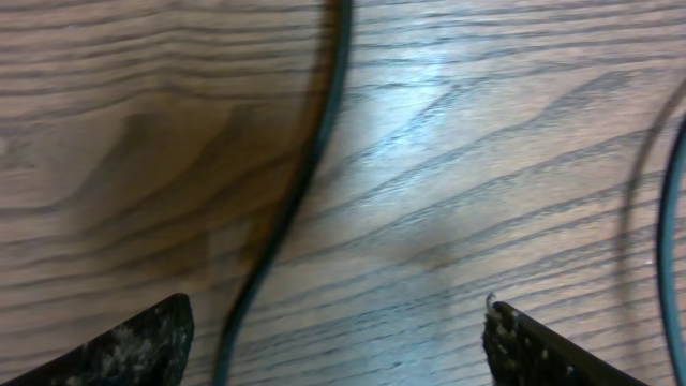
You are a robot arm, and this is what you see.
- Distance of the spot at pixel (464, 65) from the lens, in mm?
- About 104 mm
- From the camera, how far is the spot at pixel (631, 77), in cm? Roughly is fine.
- About 11 cm
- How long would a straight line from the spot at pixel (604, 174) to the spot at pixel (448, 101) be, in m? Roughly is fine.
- About 0.06 m
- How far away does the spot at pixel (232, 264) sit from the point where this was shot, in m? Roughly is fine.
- About 0.11 m
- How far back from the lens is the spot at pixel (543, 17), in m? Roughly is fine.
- About 0.10 m
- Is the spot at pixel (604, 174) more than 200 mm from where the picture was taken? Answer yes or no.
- No
